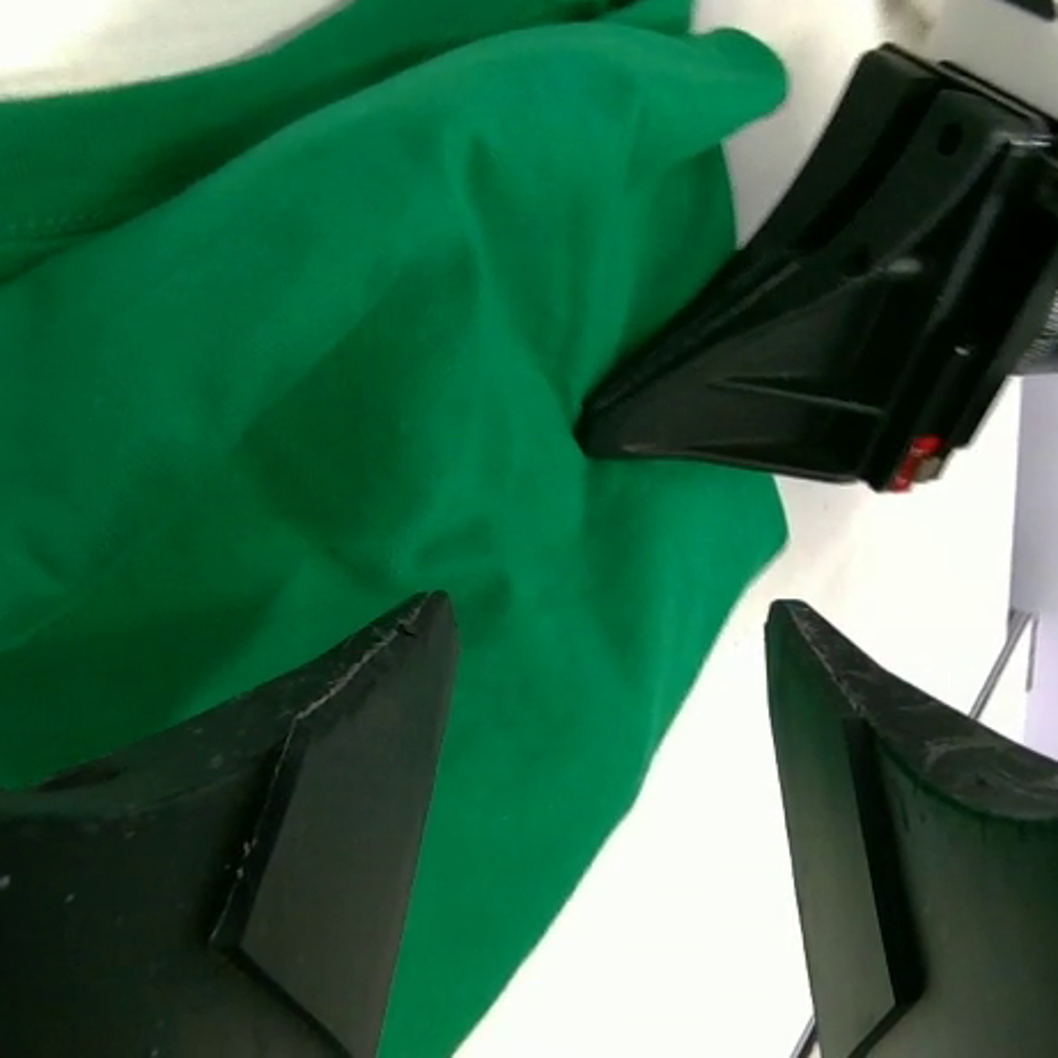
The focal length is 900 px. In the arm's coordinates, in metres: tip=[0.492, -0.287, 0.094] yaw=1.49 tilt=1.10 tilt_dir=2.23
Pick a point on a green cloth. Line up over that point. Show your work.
Green cloth: pixel (276, 317)
Where the gripper would land: (382, 561)
Offset right in the picture ≈ -0.024 m
Offset up in the picture ≈ 0.049 m
Picture right, in the arm's axes = (cos(yaw), sin(yaw)) = (cos(1.49), sin(1.49)) = (0.081, 0.997)
Picture up, in the arm's axes = (-sin(yaw), cos(yaw)) = (-0.997, 0.081)
Move = offset right × picture right + offset up × picture up = -0.024 × (0.081, 0.997) + 0.049 × (-0.997, 0.081) = (-0.051, -0.020) m
New position = tip + move = (0.492, -0.287) + (-0.051, -0.020) = (0.441, -0.307) m
Length of the move = √((-0.051)² + (-0.020)²) = 0.055 m
Lined up to begin with (within 0.02 m)? 0.055 ≥ 0.02, so no
